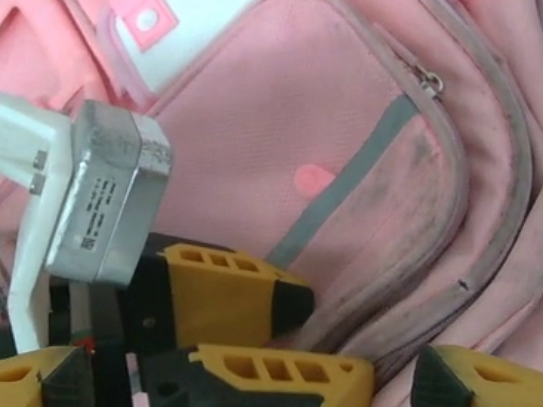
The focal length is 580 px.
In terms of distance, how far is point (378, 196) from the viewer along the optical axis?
0.215 meters

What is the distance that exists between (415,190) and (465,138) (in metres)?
0.025

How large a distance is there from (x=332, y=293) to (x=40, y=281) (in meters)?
0.112

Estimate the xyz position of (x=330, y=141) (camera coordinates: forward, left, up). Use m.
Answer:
(0.228, -0.023, 0.024)

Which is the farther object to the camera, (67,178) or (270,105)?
(270,105)

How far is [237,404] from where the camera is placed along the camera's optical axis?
0.150 m

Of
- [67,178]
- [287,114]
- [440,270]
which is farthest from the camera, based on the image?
[287,114]

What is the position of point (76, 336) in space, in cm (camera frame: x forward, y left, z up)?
(17.2, 5.8, -3.9)

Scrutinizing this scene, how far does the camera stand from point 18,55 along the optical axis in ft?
1.179

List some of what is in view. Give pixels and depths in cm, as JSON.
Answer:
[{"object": "bag", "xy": [355, 93], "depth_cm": 22.1}]

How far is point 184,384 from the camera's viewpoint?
15.5 centimetres

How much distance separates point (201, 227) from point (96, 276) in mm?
110

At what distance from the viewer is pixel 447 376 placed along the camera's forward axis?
8.3 cm

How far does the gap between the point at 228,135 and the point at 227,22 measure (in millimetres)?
52

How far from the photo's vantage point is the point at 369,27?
0.729 feet

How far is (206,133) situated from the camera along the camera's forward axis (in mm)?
260

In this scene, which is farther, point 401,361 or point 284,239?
point 284,239

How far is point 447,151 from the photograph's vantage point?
196 millimetres
